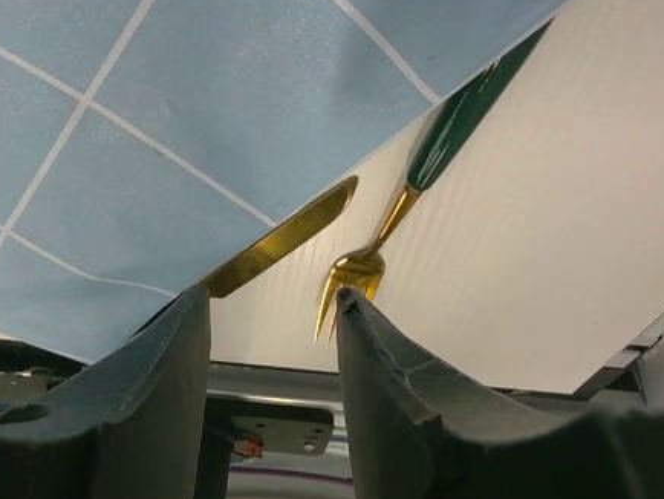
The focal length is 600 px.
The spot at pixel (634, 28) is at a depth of 176 millimeters.
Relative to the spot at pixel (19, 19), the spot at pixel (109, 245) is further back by 93 millimeters.
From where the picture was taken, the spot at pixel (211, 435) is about 397 millimeters away.
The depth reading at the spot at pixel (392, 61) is 183 millimeters.
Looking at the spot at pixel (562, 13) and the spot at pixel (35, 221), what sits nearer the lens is the spot at pixel (562, 13).
